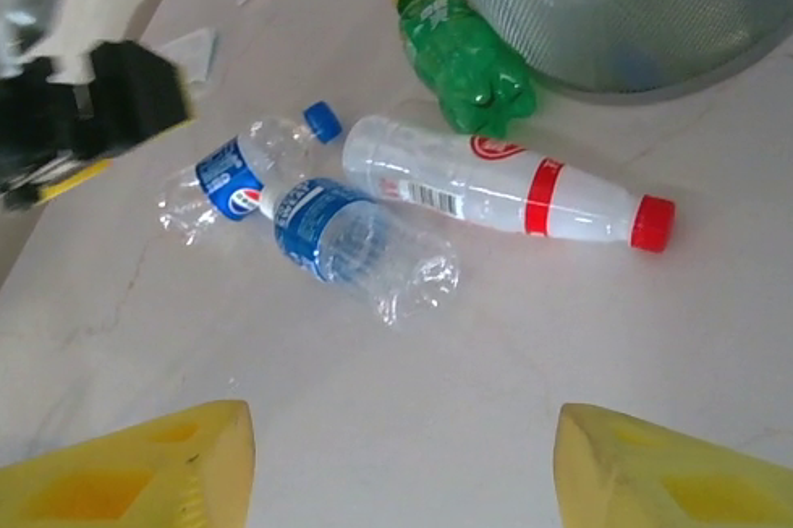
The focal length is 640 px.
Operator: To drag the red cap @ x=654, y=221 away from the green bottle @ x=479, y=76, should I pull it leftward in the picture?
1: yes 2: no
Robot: 2
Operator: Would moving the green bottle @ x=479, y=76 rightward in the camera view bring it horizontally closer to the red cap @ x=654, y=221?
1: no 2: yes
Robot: 2
